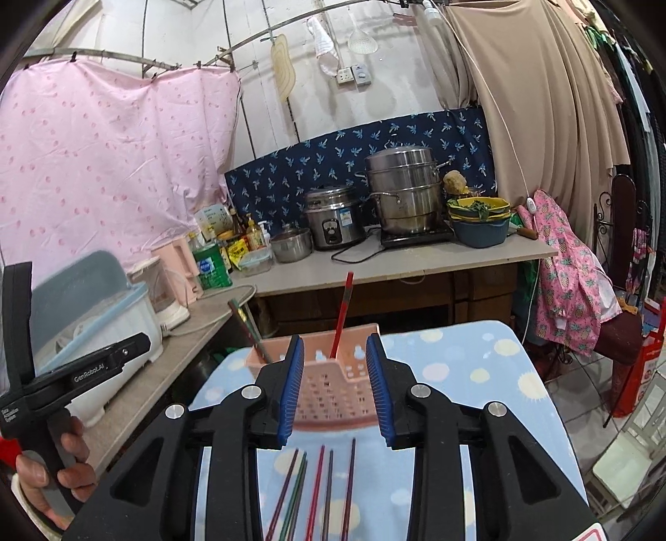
1. How far is point (334, 482) from me, looking through this camera, in m? Round it. Number only.
0.27
2. Which is farther out, point (304, 213) or point (247, 182)?
point (247, 182)
3. Between point (177, 91) and point (395, 92), what's closest to the camera?
point (177, 91)
4. From where the camera stands, is point (341, 145) or point (272, 213) closer?
point (341, 145)
